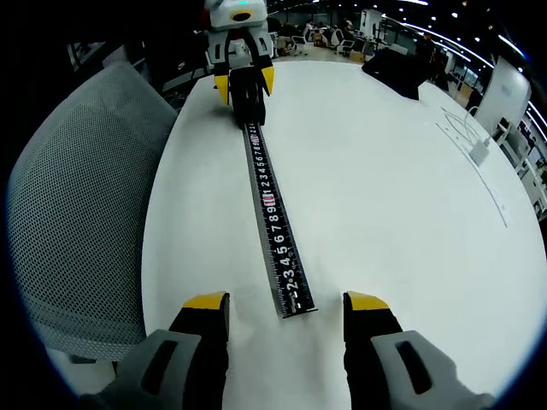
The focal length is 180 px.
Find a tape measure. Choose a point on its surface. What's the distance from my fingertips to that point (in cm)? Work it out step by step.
Where the fingertips would meet: at (285, 293), depth ≈ 12.5 cm
Tape measure: at (282, 258), depth ≈ 14.2 cm
Ahead = object depth - fingertip depth = 14.2 - 12.5 = 1.7 cm
Right of the fingertips ≈ -0.2 cm
Down from the fingertips ≈ -2.3 cm
Distance = √(ahead² + right² + down²) = √(1.7² + (-0.2)² + (-2.3)²) = 2.9 cm
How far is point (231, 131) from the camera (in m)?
0.25
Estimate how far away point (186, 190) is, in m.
0.19
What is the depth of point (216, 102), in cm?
31.1
